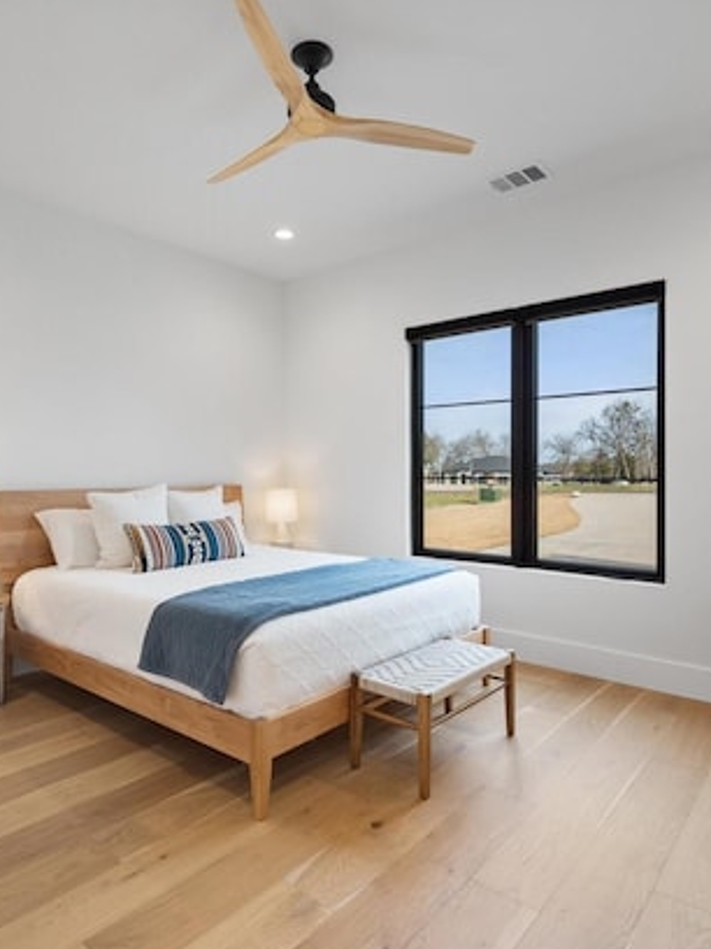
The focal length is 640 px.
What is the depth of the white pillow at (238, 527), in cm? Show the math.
Edges: (238, 501), (245, 549)
Physical size ≈ 35.9 cm
Size in the image = √((245 − 238)² + (549 − 501)²) = 49 px
Depth = focal length × physical size ÷ size in the image = 640 × 35.9 ÷ 49 = 468.9 cm
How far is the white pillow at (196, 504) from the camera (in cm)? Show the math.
Edges: (167, 507), (224, 502)
Physical size ≈ 39.1 cm
Size in the image = √((224 − 167)² + (507 − 502)²) = 57 px
Depth = focal length × physical size ÷ size in the image = 640 × 39.1 ÷ 57 = 439.0 cm
